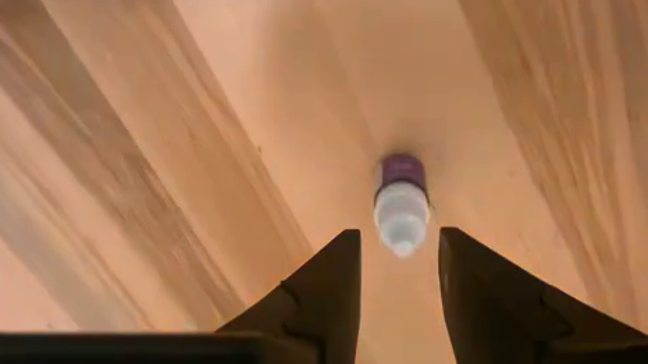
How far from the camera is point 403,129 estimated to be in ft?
0.532

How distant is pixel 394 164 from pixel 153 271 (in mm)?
123

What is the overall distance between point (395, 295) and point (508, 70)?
111mm

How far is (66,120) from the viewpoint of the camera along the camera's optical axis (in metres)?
0.182

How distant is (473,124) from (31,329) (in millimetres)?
237

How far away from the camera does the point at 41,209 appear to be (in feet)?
0.667

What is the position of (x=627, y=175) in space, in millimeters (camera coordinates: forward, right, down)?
(157, 113, -2)

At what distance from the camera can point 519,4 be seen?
13.7 cm

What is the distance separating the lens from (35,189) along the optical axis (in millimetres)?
199

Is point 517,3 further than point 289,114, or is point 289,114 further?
point 289,114

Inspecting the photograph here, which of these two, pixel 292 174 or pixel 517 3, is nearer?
pixel 517 3

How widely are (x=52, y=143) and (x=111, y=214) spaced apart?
0.036 metres

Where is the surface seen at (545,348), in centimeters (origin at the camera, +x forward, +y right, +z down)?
(5.5, 2.8, 2.1)

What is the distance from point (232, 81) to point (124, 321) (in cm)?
13.8

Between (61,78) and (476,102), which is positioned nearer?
(476,102)

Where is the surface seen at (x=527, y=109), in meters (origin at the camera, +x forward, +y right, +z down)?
(0.152, 0.072, -0.026)

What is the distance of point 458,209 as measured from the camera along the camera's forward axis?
17.3 cm

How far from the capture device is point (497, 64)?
0.480 ft

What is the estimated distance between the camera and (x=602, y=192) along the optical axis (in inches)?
6.35

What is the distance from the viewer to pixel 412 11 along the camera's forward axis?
0.471 feet

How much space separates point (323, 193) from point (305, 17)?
67 millimetres
